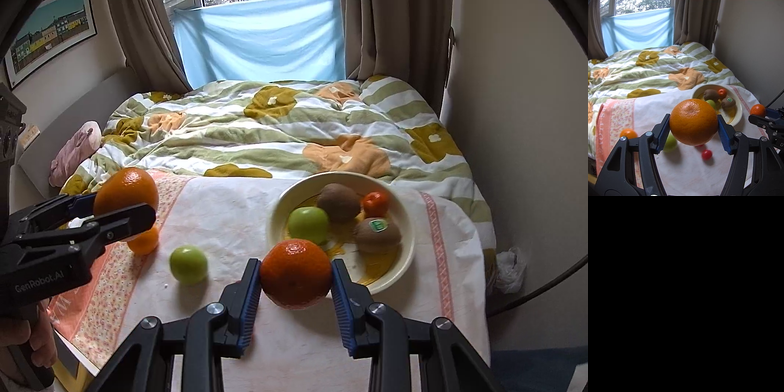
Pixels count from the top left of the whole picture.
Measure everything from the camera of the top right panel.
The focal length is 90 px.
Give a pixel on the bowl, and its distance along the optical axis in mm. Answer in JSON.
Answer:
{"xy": [739, 114], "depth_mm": 292}

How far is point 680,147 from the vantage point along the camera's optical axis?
0.797ft

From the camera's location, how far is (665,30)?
1.076m

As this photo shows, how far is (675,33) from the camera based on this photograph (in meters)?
1.008

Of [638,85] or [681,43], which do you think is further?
[681,43]

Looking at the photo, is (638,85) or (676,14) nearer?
(638,85)

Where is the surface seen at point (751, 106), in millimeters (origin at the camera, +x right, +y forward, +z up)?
(296, 349, -46)

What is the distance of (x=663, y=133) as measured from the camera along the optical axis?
83 millimetres

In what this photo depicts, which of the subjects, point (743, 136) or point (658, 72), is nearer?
point (743, 136)

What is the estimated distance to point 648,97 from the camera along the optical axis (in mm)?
359

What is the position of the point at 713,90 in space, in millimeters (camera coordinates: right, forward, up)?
(102, 331, 25)

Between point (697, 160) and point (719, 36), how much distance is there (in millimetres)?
1385

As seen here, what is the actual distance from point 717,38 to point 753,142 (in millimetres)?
1419

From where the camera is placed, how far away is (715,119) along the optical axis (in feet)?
0.320

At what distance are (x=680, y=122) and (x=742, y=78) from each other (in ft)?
3.468

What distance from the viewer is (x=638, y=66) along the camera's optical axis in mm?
765

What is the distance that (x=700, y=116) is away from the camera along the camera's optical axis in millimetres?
90

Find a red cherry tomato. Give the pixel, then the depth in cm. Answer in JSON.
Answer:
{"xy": [707, 154], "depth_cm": 21.0}

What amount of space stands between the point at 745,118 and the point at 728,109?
3.75 inches
